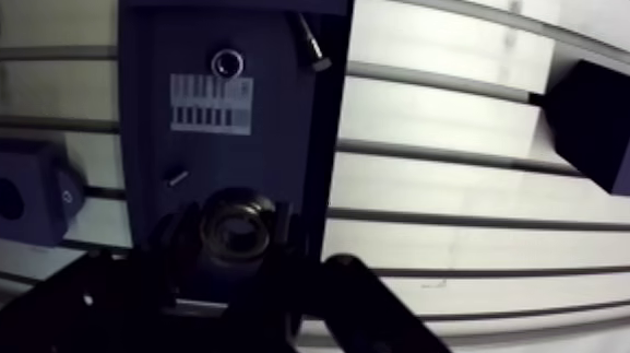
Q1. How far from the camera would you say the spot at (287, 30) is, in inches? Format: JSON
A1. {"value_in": 9.0}

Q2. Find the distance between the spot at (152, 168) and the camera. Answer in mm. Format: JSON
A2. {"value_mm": 258}

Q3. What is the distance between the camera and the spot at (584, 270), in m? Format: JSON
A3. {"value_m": 0.340}

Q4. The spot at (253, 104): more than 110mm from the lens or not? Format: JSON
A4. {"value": true}

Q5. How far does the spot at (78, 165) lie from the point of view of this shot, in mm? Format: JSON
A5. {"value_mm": 263}

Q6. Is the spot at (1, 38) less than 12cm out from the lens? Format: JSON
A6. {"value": false}

